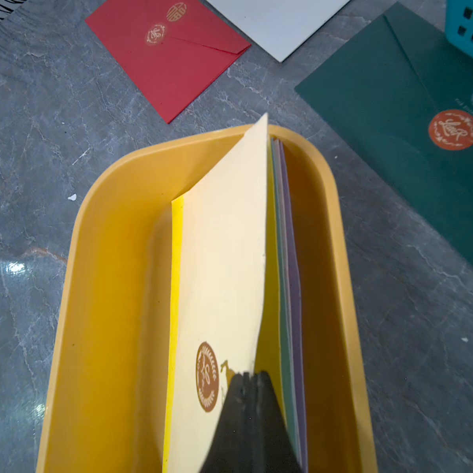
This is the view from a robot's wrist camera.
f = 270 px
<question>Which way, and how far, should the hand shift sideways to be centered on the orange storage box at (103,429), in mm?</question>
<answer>About 92 millimeters to the left, I think.</answer>
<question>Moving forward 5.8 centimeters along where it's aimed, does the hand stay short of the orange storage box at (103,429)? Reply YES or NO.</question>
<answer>NO</answer>
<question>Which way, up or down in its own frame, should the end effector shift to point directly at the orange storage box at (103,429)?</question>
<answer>Go down.</answer>
